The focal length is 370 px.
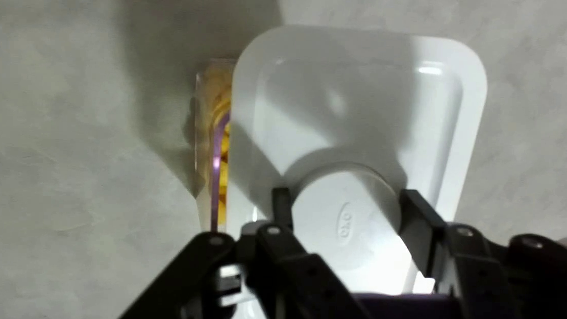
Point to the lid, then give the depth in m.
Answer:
(341, 95), 0.153 m

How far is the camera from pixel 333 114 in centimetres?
15.6

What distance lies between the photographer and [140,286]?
384mm

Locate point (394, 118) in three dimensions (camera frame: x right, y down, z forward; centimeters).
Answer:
(4.7, -1.7, 15.9)

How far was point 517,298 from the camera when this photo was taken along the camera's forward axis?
0.376 ft

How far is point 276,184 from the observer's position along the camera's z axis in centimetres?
16.4

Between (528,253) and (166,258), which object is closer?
(528,253)

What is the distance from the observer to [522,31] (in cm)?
40.0

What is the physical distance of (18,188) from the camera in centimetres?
30.9

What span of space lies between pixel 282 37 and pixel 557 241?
0.64 metres

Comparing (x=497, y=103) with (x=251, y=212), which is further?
(x=497, y=103)

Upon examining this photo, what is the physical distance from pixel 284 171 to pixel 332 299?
3.24 inches

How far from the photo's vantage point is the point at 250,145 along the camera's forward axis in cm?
15.4

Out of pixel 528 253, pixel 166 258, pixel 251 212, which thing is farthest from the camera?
pixel 166 258

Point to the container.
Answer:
(213, 151)

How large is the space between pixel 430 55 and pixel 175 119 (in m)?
0.23

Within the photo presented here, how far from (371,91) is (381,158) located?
0.101 feet

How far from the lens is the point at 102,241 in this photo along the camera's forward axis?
13.80 inches

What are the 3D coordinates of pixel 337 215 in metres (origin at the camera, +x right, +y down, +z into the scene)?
(0.023, 0.024, 0.159)
